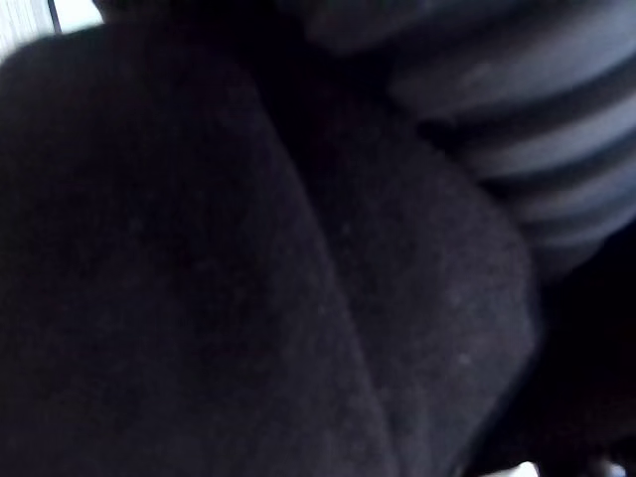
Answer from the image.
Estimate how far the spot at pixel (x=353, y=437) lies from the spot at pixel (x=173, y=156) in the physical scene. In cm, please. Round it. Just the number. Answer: 7
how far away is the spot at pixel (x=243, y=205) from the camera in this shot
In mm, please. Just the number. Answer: 57
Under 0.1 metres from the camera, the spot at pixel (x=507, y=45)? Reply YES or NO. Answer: YES
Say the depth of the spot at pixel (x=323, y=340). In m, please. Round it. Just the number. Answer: 0.06
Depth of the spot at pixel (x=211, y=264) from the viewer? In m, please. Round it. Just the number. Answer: 0.05
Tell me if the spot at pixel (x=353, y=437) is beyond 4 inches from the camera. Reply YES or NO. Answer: NO
